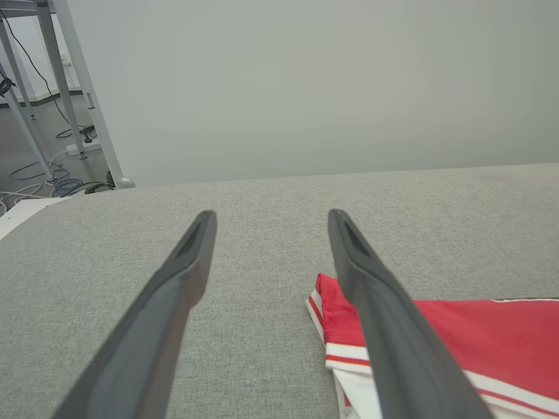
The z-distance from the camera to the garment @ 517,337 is 0.220 m.
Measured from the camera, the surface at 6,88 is 0.931 m away.
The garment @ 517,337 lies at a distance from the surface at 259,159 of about 0.561 m.
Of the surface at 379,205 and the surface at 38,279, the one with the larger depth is the surface at 379,205.
